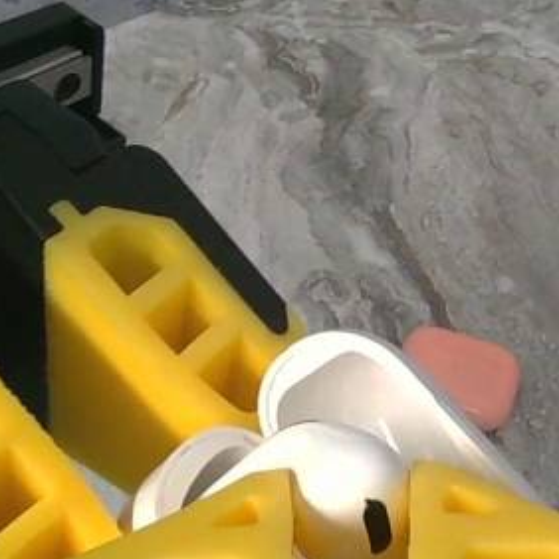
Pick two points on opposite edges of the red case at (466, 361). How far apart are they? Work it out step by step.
True size: about 5.6 cm
Opposite edges: (431, 326), (512, 407)
Size in pixels = sqrt((512 - 431)^2 + (407 - 326)^2) = 115 px
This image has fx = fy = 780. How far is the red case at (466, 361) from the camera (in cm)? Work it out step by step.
Distance from the camera = focal length * true size / size in pixels = 780 * 5.6 / 115 = 38.0 cm
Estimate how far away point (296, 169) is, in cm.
49.7
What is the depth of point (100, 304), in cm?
10.9
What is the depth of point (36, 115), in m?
0.120
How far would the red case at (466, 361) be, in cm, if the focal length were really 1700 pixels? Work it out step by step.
Distance from the camera = focal length * true size / size in pixels = 1700 * 5.6 / 115 = 82.8 cm
